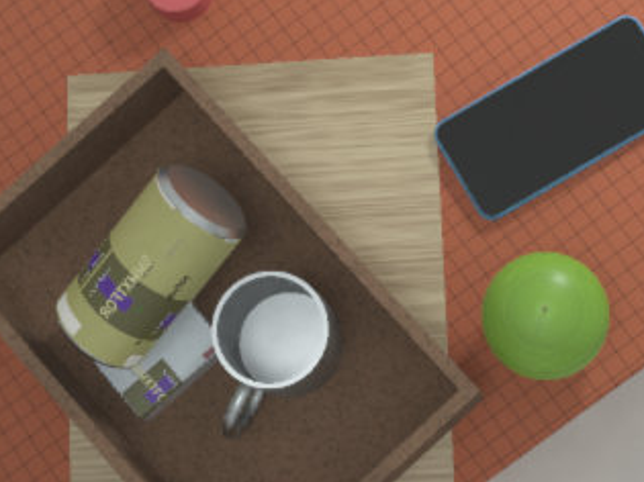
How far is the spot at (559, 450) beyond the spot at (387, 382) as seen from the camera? 0.70 meters.
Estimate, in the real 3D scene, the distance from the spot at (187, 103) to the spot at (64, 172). 0.10 meters.
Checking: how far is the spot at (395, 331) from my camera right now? 1.22 meters.
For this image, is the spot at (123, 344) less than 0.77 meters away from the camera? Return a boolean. False
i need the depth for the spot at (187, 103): 1.26 meters.
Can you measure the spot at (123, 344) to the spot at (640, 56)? 0.39 meters.
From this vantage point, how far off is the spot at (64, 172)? 1.21 meters.
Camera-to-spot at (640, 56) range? 1.22 meters.
